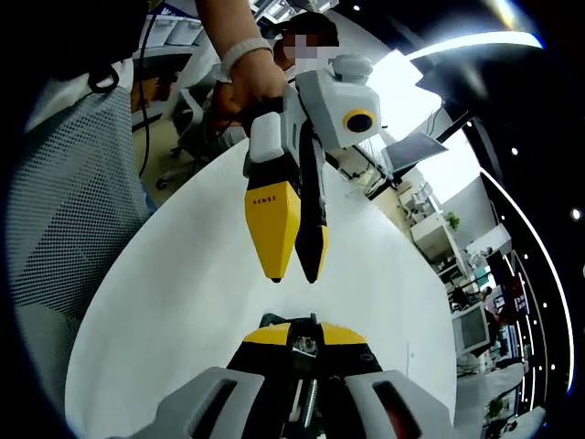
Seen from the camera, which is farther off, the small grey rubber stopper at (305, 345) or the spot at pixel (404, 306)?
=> It would be the spot at pixel (404, 306).
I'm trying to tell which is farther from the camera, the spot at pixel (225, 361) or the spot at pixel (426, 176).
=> The spot at pixel (426, 176) is further away.
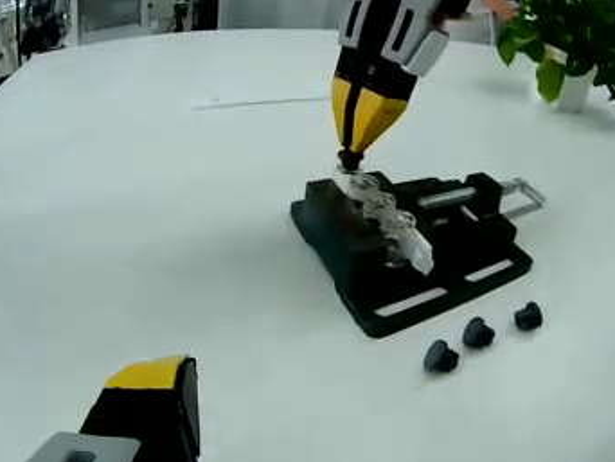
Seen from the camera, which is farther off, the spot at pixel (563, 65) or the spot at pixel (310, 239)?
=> It would be the spot at pixel (563, 65).
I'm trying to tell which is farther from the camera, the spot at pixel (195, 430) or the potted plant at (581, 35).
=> The potted plant at (581, 35) is further away.
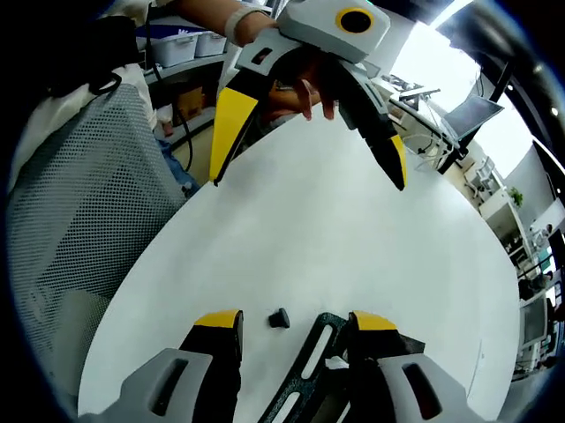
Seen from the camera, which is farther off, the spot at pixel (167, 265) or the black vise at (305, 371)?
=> It would be the spot at pixel (167, 265).
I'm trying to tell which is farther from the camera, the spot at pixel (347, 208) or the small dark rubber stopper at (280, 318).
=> The spot at pixel (347, 208) is further away.
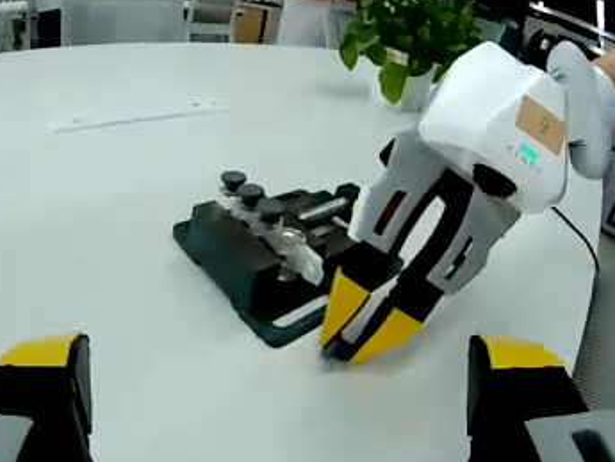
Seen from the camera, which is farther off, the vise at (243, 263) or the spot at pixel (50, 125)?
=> It would be the spot at pixel (50, 125).
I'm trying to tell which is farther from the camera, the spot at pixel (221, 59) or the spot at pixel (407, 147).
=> The spot at pixel (221, 59) is further away.
